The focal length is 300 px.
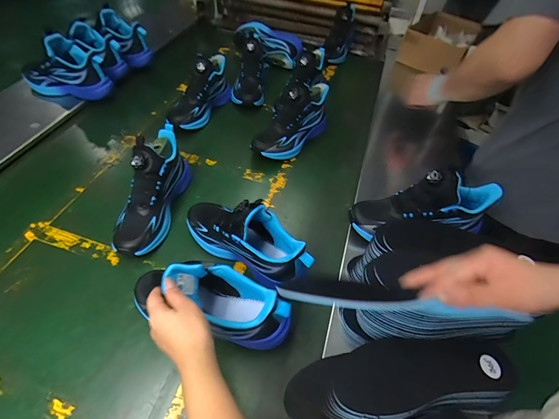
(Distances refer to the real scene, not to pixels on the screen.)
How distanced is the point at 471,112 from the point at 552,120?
2.444ft

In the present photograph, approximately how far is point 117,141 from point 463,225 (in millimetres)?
858

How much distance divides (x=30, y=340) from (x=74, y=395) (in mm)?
123

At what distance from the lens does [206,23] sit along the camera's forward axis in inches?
59.82

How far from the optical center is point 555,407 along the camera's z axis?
0.224 metres

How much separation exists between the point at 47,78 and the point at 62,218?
0.509 meters

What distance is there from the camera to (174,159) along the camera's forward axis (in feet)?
2.149

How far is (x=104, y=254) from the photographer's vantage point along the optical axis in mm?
591

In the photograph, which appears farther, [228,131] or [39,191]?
[228,131]

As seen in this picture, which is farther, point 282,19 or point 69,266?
point 282,19

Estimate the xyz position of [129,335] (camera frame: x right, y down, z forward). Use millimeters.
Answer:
(-241, 203, 489)

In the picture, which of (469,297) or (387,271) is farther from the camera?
(387,271)

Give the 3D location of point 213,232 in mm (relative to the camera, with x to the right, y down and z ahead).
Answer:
(-120, 42, 553)

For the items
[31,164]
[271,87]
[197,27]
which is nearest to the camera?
[31,164]

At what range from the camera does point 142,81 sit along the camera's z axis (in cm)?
104.1

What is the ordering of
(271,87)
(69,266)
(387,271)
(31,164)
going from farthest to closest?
(271,87) → (31,164) → (69,266) → (387,271)

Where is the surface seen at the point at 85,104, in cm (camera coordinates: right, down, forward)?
(-57.6, -31.4, 90.3)

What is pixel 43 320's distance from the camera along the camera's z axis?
19.70 inches

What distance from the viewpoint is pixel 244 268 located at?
1.885ft

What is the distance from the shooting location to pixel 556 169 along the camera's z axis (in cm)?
60.7

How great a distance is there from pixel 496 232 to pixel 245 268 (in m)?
0.570

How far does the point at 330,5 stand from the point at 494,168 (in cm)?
128.2

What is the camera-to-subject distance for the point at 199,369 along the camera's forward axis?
0.288 meters
